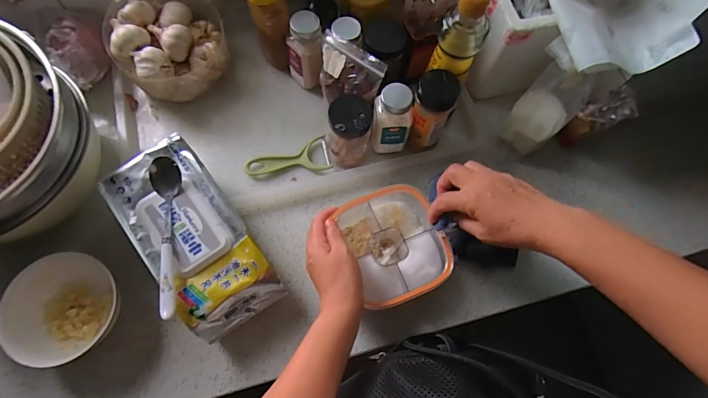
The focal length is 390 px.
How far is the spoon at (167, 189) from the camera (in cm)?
44.4
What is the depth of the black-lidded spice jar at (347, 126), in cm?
55.9
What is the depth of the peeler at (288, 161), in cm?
59.0
